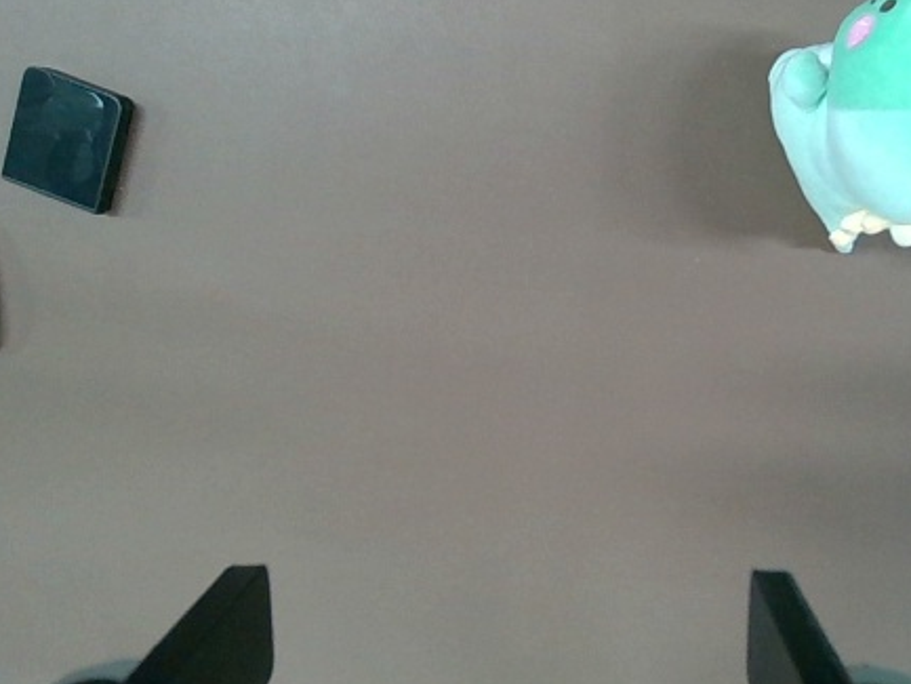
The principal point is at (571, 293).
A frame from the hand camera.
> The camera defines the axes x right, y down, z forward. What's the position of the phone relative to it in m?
[-0.351, -0.107, 0.560]
